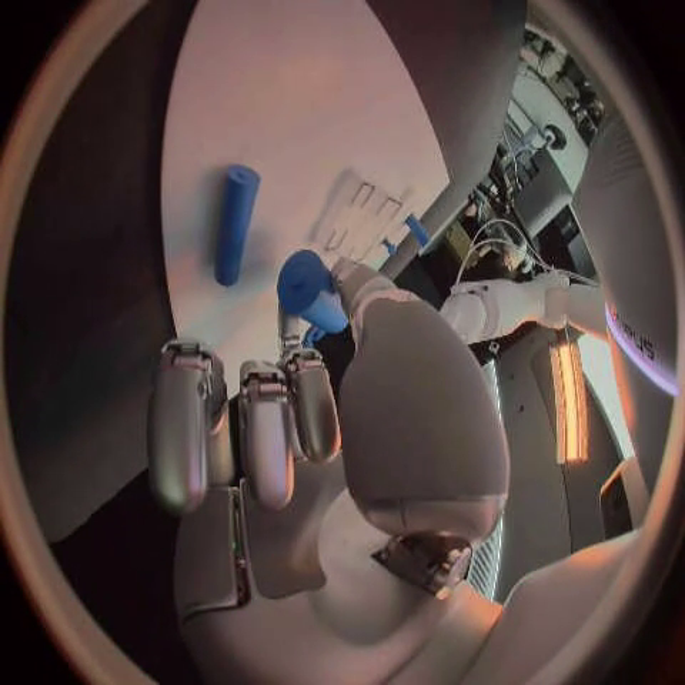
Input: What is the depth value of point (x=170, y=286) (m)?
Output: 0.077
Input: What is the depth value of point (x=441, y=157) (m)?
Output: 0.177
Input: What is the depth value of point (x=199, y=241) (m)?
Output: 0.074
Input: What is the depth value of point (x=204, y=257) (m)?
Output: 0.084
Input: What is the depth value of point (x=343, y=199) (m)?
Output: 0.124
